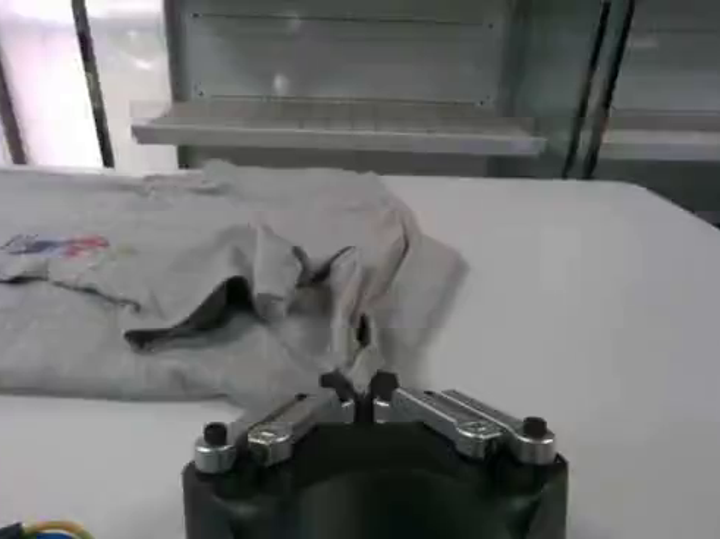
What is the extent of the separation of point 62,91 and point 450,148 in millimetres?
1333

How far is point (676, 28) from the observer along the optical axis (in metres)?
1.31

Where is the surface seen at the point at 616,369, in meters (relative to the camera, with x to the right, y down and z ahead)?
(0.135, 0.053, 0.254)

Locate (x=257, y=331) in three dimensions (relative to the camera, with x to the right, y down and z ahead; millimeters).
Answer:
(-56, 34, 258)

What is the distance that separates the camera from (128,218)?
39.5 cm

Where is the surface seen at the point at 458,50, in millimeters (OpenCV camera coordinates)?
(267, -598, 1317)

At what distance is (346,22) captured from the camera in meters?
1.28

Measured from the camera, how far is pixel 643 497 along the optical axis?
0.609 ft

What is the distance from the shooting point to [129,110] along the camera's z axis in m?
1.07

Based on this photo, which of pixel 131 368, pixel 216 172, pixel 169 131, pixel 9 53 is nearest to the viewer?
pixel 131 368

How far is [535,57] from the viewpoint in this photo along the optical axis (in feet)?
3.88

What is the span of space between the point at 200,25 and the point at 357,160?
55.0 centimetres

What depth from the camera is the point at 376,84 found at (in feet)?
4.42

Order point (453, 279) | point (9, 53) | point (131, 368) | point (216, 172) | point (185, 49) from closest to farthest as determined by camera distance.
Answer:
point (131, 368) → point (453, 279) → point (216, 172) → point (185, 49) → point (9, 53)

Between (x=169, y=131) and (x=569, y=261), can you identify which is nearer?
(x=569, y=261)

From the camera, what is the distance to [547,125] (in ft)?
3.57

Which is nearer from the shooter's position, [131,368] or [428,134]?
[131,368]

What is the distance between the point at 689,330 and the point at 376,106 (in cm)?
111.9

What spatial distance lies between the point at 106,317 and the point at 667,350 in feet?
1.04

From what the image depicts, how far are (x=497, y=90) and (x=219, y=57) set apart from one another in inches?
30.73

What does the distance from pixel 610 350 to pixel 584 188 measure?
30.2 cm

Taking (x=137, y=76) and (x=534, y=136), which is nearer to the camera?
(x=534, y=136)

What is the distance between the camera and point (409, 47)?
1.31 meters
